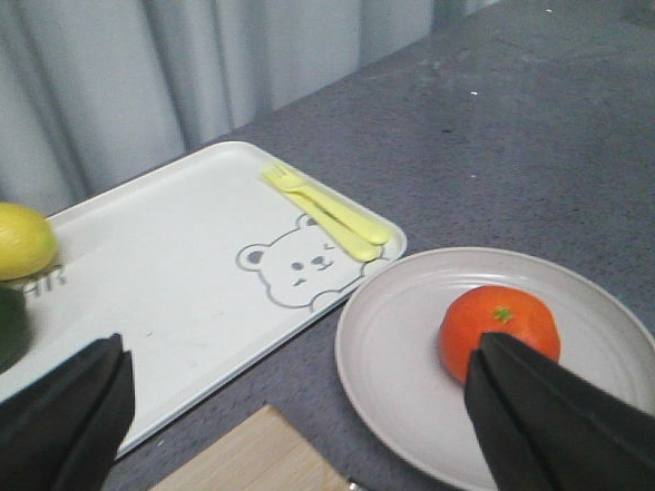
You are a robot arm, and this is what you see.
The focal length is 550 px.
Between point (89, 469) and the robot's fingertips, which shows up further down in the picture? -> point (89, 469)
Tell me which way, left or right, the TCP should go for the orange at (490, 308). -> right
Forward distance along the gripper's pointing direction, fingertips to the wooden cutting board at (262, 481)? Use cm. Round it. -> 14 cm
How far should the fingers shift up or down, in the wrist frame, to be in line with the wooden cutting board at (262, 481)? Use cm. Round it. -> down by 16 cm
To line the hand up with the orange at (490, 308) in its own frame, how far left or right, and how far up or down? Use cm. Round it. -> right by 12 cm / down by 9 cm
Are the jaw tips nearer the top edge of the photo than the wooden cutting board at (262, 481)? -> yes
